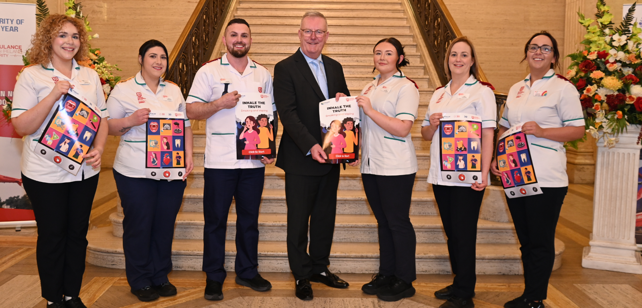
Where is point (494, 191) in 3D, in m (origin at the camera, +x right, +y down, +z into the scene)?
(1.58, 0.34, 4.18)

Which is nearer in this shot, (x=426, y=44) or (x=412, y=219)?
(x=412, y=219)

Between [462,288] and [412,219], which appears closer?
[462,288]

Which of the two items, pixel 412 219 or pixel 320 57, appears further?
pixel 412 219

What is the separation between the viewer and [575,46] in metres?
8.34

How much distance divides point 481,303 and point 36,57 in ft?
10.3

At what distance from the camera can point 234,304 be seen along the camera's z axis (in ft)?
10.0

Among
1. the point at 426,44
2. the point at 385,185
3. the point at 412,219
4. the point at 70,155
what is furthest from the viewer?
the point at 426,44

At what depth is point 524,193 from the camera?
112 inches

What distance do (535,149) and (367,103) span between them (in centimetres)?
109

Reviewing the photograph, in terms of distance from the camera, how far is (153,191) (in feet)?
10.2

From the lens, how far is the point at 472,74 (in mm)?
2980

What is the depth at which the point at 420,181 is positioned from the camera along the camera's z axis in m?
4.66

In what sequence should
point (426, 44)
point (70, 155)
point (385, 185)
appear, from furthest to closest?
point (426, 44) > point (385, 185) > point (70, 155)

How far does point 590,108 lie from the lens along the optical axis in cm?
370

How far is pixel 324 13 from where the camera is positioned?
25.4ft

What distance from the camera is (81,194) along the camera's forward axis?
2.70 metres

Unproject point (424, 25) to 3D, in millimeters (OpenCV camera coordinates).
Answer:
(1512, -1879, 6746)

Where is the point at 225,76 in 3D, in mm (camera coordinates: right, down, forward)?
(-638, -516, 3072)

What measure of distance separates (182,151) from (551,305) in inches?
106

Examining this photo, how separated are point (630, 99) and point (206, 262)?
3.43 m

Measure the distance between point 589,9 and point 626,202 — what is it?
5619mm

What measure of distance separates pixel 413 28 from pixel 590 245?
410cm
